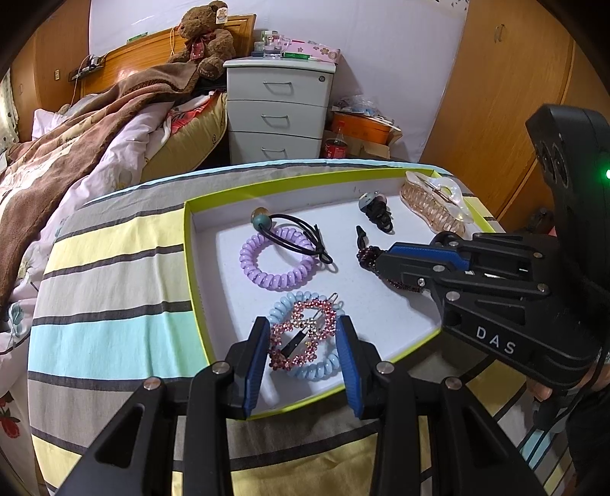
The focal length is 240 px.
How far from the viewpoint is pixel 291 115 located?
0.765 m

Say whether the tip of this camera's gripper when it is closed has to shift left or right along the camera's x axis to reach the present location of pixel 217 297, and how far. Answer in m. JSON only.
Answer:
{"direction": "left", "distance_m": 0.055}

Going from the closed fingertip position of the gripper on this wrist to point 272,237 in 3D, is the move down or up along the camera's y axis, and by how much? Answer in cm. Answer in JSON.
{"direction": "up", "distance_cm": 5.1}

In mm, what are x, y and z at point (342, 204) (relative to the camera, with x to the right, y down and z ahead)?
(40, -56, 219)

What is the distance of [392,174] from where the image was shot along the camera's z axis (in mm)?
226

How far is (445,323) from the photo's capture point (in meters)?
0.088

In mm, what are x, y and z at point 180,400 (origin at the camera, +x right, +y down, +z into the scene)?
(-42, 48, 64)

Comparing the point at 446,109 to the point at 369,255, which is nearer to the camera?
the point at 369,255

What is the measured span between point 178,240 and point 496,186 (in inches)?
34.42

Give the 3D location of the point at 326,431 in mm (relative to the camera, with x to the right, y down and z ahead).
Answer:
(14, 95, 107)

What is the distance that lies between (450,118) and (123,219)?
1.313 meters

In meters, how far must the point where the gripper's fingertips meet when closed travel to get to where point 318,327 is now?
0.011

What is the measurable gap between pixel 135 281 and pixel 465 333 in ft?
0.681

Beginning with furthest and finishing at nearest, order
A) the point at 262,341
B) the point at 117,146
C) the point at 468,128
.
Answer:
the point at 468,128
the point at 117,146
the point at 262,341

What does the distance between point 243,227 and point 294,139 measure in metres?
0.807

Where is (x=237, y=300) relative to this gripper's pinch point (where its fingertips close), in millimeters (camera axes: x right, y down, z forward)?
(-42, -10, 18)

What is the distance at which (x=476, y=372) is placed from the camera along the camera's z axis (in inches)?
5.15

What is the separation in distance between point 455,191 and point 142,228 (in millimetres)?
316

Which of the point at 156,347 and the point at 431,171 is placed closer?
the point at 156,347

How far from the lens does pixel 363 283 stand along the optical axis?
16.8 cm

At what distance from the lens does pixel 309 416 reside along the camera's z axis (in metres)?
0.112

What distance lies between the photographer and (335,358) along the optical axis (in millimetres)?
128

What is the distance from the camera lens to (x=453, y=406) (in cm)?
5.2

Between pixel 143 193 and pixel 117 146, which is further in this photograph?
pixel 117 146

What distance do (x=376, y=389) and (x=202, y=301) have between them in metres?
0.104

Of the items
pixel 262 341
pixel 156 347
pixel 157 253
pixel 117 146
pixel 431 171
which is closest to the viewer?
pixel 262 341

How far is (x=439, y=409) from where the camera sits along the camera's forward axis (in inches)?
2.32
